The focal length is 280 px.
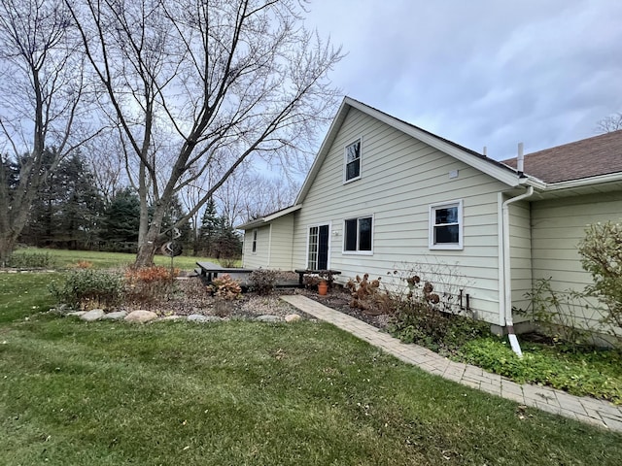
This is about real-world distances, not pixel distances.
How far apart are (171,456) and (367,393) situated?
179cm

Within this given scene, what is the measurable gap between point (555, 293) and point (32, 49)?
1812cm

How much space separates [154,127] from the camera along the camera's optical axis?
1238 centimetres

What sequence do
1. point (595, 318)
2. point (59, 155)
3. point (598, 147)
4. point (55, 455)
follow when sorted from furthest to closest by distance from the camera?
1. point (59, 155)
2. point (598, 147)
3. point (595, 318)
4. point (55, 455)

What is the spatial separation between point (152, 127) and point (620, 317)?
1490cm

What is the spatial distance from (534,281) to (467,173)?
7.76 ft

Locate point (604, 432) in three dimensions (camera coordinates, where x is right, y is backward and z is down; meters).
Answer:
(2.50, -2.38, 1.70)

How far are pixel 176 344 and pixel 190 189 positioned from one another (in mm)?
27516

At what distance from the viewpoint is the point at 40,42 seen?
10.8 meters

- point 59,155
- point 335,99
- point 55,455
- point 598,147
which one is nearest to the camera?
point 55,455

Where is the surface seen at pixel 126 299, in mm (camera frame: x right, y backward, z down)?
(-3966, -6008, 1434)

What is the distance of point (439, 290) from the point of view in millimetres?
5898

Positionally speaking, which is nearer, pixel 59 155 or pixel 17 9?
pixel 17 9

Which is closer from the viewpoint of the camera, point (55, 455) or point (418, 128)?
point (55, 455)

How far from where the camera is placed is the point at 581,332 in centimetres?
449

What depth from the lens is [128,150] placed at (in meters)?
14.8

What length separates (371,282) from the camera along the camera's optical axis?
759 centimetres

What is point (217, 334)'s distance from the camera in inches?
172

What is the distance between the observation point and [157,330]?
445 centimetres

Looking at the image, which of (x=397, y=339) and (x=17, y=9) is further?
(x=17, y=9)

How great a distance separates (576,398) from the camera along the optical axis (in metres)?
2.96

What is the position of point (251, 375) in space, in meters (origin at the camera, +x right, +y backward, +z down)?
(-0.67, -3.13, 1.60)

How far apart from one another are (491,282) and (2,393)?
258 inches
